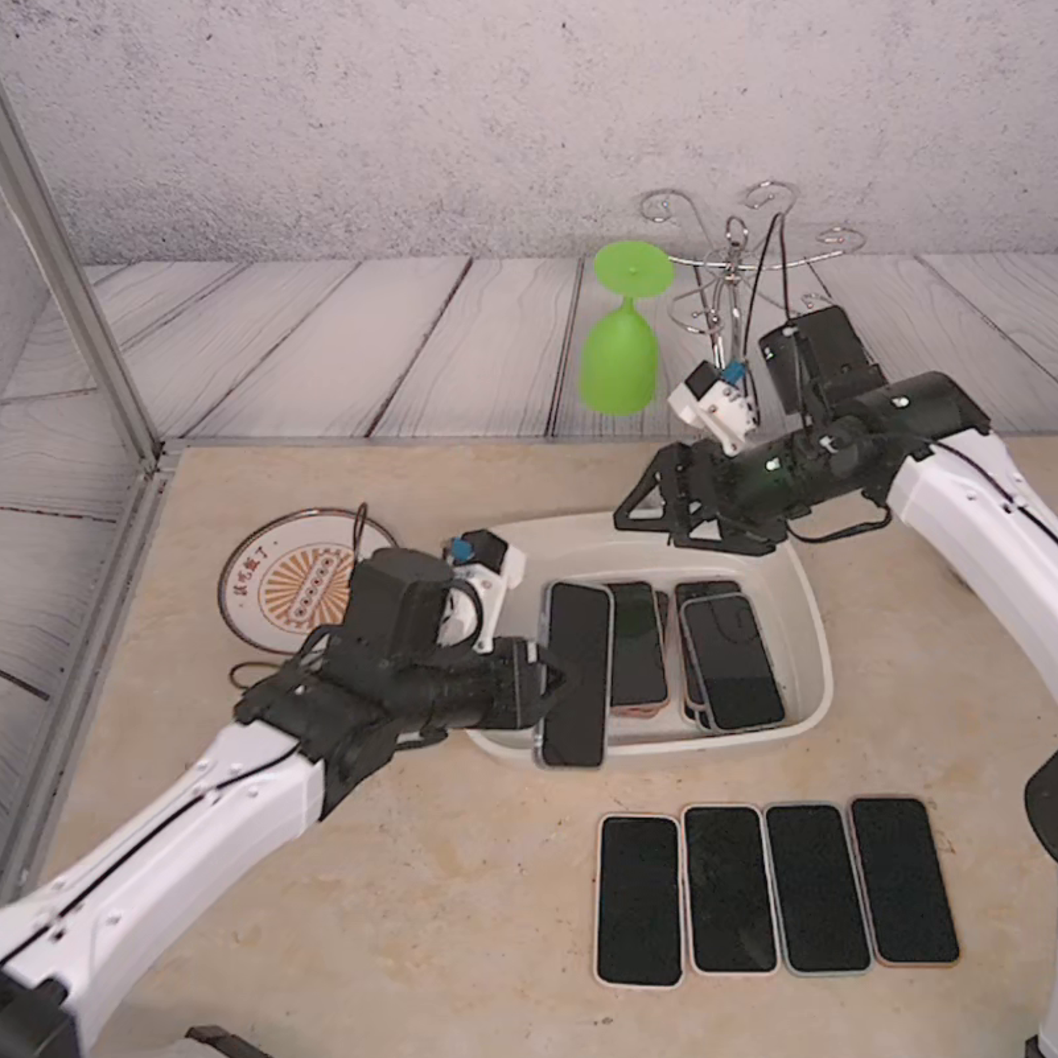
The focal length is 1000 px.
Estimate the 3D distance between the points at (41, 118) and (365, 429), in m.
0.483
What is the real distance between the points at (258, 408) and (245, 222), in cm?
26.1
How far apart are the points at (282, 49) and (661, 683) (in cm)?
69.1
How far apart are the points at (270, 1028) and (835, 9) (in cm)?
99.6
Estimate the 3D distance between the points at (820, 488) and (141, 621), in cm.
75.1
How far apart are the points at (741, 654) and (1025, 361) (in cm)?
53.2
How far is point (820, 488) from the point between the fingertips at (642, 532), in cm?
16.5
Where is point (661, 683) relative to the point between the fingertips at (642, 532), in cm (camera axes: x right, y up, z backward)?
3.1, -15.1, -16.3
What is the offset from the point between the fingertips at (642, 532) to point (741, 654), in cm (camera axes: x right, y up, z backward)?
11.2, -12.4, -17.1
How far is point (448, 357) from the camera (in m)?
1.185
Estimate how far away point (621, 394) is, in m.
1.001
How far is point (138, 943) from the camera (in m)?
0.465
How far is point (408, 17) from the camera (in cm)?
89.4
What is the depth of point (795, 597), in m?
0.998
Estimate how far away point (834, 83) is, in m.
0.940
